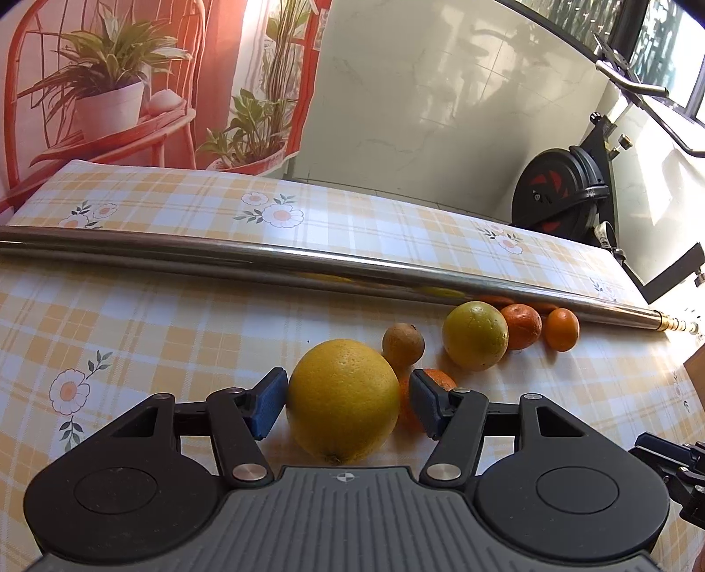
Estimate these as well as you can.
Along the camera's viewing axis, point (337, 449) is 4.6 inches out.
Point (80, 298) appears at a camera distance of 7.1 inches.
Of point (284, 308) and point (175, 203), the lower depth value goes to point (284, 308).
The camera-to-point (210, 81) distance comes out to 22.0 inches.
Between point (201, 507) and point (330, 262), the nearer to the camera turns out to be point (201, 507).
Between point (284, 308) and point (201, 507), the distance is 7.1 inches.
